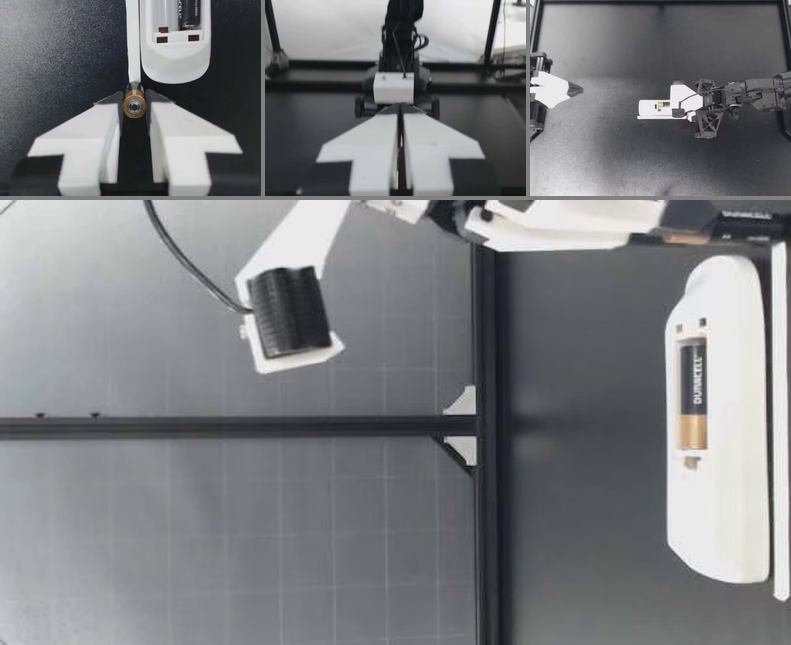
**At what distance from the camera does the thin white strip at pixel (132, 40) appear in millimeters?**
185 mm

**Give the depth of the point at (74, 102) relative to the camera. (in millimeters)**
197 mm

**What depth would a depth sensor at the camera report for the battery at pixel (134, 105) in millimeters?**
131 mm

